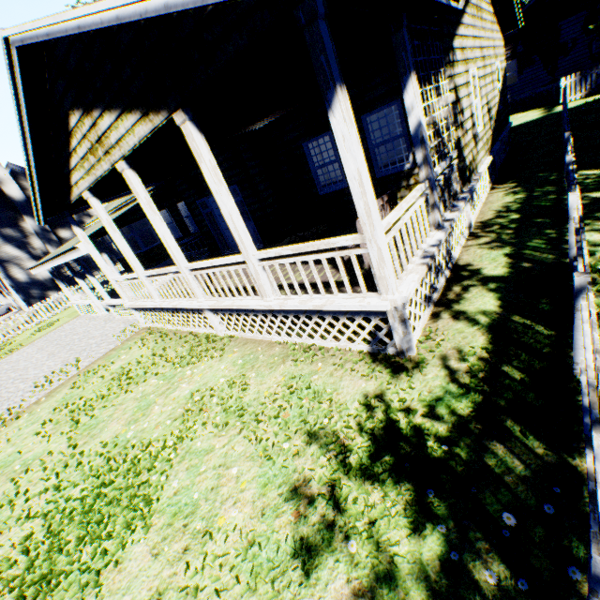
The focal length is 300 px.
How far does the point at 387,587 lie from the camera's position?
2492 mm

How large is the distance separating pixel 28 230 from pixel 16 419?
24.6 meters

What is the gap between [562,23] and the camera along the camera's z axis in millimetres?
19750

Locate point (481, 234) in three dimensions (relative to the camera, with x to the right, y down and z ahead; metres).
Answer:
(4.51, -1.62, 7.45)

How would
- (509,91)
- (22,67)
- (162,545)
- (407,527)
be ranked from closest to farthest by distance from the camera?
(407,527)
(162,545)
(22,67)
(509,91)

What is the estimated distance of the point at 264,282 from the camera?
5703 millimetres

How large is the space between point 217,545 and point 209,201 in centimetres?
1043

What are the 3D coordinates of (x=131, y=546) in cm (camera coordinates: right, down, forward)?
(-207, 302, 368)

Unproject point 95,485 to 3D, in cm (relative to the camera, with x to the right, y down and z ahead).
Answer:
(-326, 295, 478)

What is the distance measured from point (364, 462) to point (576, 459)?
6.46 ft

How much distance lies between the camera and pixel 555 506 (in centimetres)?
254

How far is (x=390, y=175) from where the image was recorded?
8.19 meters

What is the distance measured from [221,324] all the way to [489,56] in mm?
12438

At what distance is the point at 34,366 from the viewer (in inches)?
483

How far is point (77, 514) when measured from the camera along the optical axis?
4418mm

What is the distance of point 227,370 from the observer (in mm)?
6238

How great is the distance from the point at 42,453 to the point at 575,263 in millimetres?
10524

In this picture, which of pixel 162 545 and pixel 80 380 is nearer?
pixel 162 545

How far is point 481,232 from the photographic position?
7543 millimetres

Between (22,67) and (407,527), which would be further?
(22,67)

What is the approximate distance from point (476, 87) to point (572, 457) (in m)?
9.74

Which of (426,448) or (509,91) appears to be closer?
(426,448)

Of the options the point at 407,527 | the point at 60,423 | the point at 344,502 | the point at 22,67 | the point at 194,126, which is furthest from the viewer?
the point at 60,423
